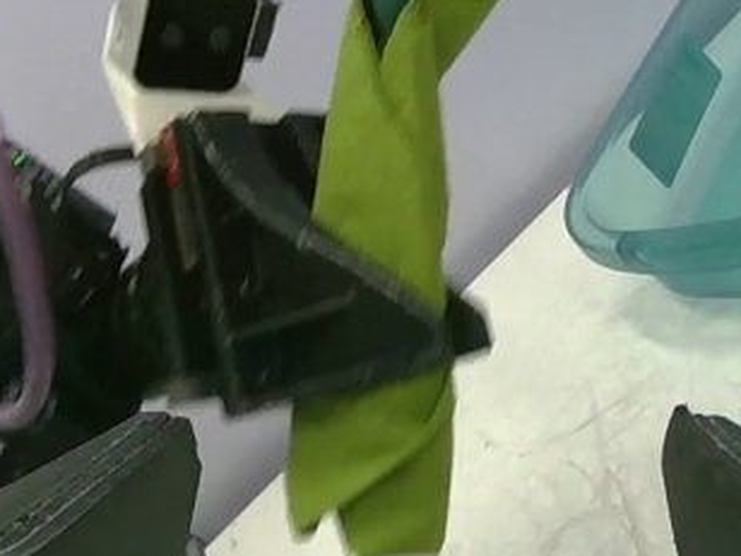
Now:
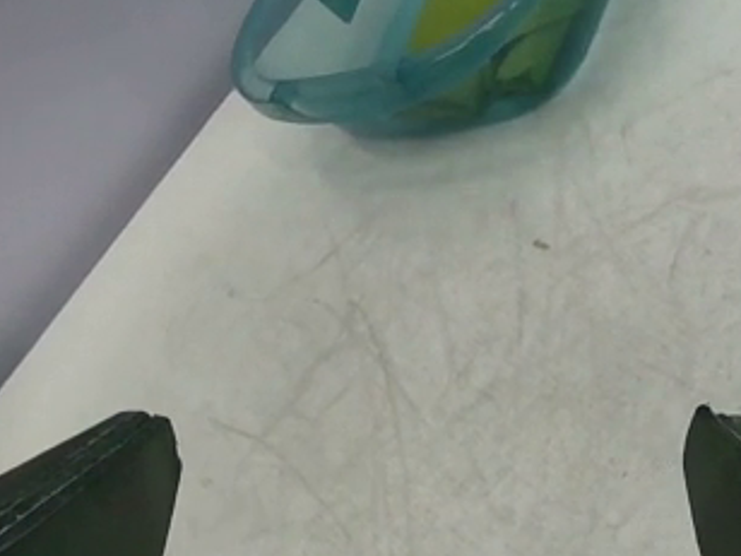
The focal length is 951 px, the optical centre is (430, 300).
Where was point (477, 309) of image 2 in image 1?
hidden
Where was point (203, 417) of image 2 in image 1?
out of view
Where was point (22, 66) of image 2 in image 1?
hidden
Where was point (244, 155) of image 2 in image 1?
[511, 312]
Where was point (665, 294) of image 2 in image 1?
out of view
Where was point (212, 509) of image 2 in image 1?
out of view
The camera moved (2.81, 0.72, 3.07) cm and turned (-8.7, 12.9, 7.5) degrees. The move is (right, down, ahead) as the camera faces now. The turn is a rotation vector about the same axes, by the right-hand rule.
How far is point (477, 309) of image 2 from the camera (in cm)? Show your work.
In image 1: hidden, so can't triangulate
Estimated depth: about 48.6 cm
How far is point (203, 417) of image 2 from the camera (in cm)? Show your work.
In image 1: out of view, so can't triangulate
Estimated depth: about 57.3 cm
